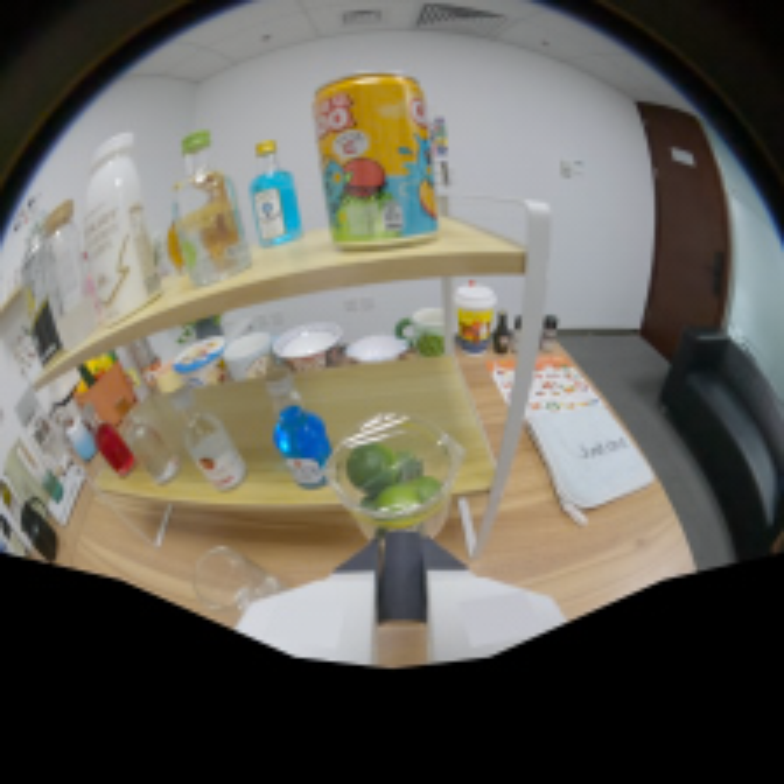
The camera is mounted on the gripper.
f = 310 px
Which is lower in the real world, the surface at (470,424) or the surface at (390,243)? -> the surface at (470,424)
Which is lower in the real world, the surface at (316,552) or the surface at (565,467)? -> the surface at (316,552)
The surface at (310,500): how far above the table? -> 16.0 centimeters
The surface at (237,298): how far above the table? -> 32.4 centimeters
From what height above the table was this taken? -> 35.8 centimeters
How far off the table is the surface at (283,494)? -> 16.0 centimeters
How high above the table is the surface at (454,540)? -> 0.0 centimeters
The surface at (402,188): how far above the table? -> 35.9 centimeters
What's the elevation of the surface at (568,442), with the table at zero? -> 2.0 centimeters
